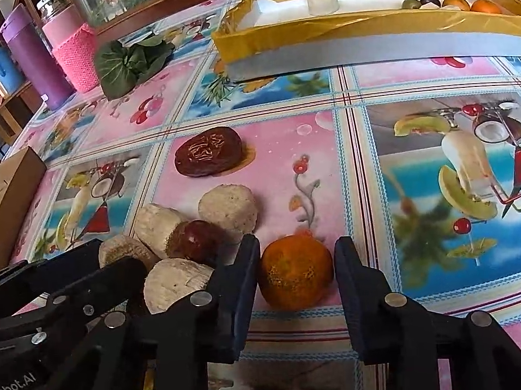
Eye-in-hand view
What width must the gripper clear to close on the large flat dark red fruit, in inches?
Best guess: 1.1 inches.
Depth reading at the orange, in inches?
I'd estimate 4.1 inches.
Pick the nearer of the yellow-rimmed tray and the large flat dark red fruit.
the large flat dark red fruit
